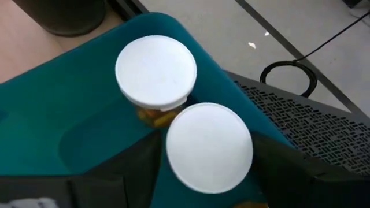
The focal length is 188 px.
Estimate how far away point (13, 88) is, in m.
0.094
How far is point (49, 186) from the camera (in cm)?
3.5
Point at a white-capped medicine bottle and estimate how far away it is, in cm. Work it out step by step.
Location: (209, 145)
Endpoints: (195, 104), (224, 191)
Size in pixels = √((224 - 195)² + (191 - 104)²) = 92 px
Physical size ≈ 4.1 cm
Distance = focal length × physical size / size in pixels = 188 × 4.1 / 92 = 8.4 cm
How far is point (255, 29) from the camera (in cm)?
134.6
